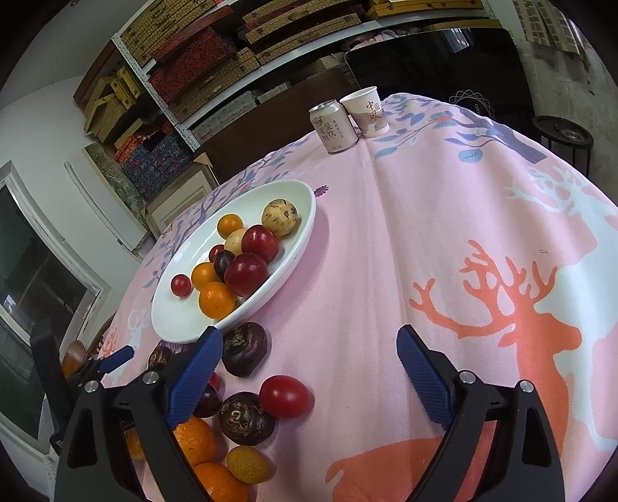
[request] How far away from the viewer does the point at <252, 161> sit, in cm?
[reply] 113.0
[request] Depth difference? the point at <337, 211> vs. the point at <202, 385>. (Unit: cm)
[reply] 18.4
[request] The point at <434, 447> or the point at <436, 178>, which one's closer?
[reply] point at <434, 447>
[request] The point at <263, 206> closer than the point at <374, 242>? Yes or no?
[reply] No.
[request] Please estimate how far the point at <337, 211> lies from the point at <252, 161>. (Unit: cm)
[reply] 103.9
